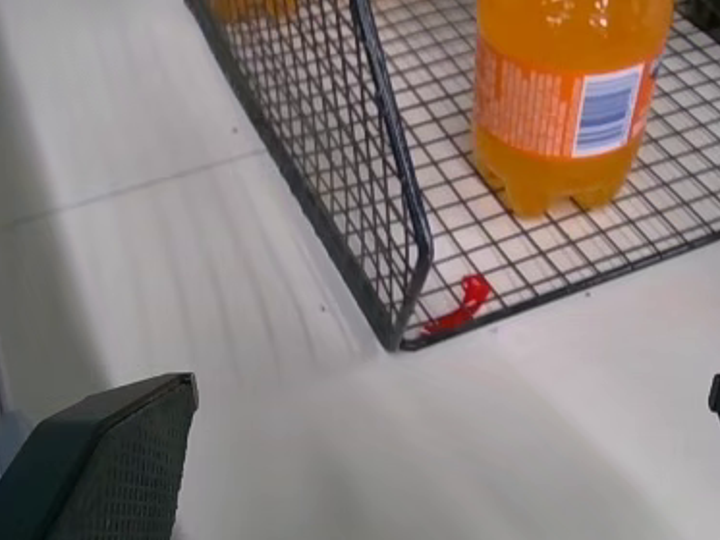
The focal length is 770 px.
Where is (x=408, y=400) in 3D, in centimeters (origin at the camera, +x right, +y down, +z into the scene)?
(1.6, 4.3, 25.0)

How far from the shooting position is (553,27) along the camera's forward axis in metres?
0.24

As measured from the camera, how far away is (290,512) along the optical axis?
0.740ft

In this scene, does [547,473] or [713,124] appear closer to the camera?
[547,473]

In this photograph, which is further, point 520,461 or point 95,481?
point 520,461

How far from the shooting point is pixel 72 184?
0.32m

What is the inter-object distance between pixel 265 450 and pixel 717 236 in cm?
19.0

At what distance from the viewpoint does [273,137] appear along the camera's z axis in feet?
1.09

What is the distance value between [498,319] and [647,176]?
108 mm

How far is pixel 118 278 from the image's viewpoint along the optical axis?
0.29 meters

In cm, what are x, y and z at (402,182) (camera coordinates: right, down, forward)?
(1.1, -2.1, 18.9)

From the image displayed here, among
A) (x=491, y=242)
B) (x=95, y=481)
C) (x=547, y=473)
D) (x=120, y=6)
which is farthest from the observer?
(x=120, y=6)

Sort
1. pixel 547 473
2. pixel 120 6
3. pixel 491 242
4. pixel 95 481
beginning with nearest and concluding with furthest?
pixel 95 481
pixel 547 473
pixel 491 242
pixel 120 6

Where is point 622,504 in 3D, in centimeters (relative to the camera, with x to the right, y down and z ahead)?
(7.9, 7.1, 22.2)

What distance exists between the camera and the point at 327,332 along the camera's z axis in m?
0.27

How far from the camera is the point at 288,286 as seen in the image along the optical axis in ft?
0.94

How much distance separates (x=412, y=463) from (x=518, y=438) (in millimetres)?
35

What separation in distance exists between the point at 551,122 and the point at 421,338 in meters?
0.09

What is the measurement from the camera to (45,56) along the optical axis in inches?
14.78

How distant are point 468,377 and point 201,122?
0.545ft

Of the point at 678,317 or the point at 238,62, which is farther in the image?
the point at 238,62

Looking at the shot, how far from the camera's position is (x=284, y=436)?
24.3cm

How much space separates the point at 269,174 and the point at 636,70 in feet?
0.49
